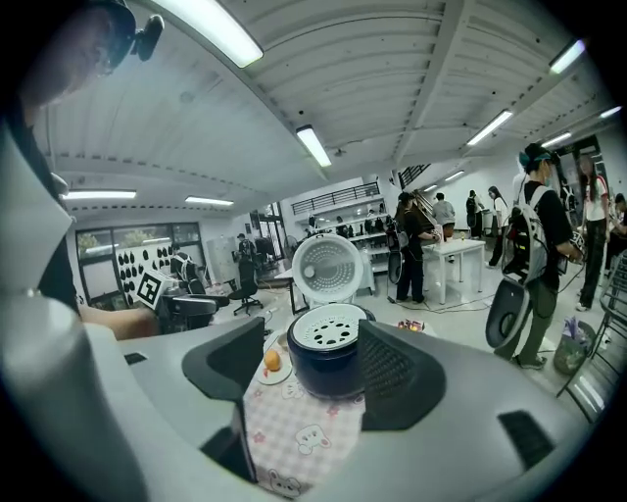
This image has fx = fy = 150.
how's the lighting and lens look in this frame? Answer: Bright overhead lights, fisheye distortion, dark corners
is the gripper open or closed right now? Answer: The gripper is open.
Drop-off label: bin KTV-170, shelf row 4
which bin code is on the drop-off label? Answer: The bin code is KTV-170.
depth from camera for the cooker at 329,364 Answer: 0.29 metres from the camera.
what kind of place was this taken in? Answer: A busy indoor lab or workshop
